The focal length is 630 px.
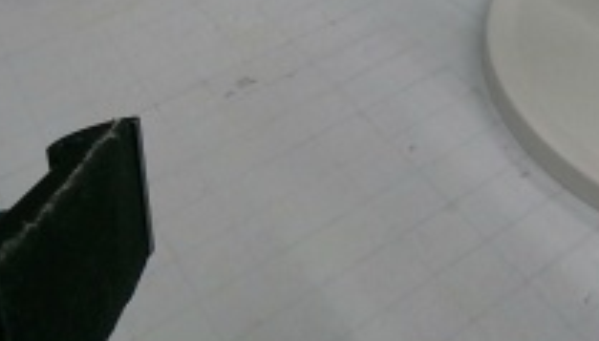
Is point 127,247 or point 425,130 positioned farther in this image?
point 425,130

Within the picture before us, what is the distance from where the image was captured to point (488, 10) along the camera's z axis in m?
0.279

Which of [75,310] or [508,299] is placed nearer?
[75,310]

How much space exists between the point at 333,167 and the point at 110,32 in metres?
0.148

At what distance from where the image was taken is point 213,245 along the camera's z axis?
0.228 m

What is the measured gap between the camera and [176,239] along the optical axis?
0.231 metres

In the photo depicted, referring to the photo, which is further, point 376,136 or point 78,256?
point 376,136

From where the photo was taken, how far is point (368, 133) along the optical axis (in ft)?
0.832

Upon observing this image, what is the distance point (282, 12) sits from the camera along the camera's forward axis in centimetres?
31.1

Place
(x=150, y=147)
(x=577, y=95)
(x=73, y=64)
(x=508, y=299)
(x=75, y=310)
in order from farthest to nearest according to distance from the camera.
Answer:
(x=73, y=64) → (x=150, y=147) → (x=577, y=95) → (x=508, y=299) → (x=75, y=310)

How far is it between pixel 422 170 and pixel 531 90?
0.056 metres

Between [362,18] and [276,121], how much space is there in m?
0.077

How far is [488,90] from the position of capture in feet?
0.852

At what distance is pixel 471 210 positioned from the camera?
0.224m

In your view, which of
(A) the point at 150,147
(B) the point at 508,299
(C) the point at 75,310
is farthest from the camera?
(A) the point at 150,147

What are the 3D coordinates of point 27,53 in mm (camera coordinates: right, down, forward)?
(-135, -59, 313)

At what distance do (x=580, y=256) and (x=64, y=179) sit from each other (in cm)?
18.0

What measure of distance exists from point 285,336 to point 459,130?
108mm

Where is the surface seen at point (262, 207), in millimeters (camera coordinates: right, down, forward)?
(-14, 13, 236)

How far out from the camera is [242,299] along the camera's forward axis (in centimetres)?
21.3

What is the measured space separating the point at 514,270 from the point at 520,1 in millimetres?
135

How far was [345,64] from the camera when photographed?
11.06 inches

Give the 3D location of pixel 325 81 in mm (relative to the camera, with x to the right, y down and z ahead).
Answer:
(12, -40, 275)
